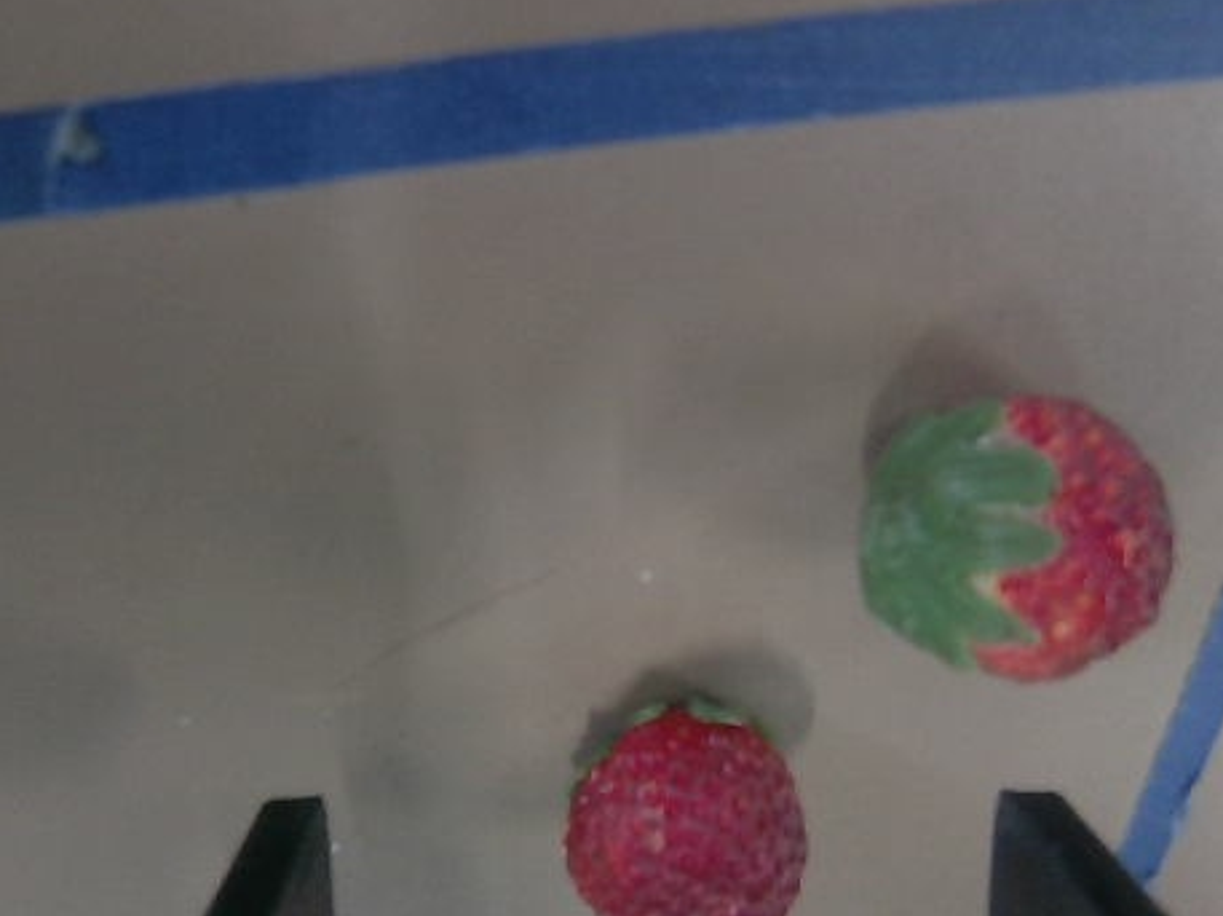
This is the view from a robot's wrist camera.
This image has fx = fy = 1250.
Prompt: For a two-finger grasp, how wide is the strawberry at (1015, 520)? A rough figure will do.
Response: 3 cm

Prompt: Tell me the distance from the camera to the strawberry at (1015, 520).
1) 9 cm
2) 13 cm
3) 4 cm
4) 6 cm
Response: 2)

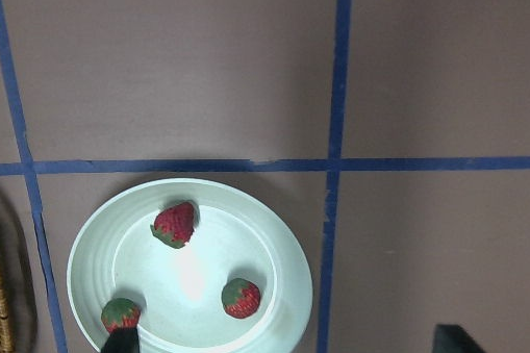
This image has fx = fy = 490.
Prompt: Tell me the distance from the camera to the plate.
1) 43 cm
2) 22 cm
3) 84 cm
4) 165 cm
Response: 1)

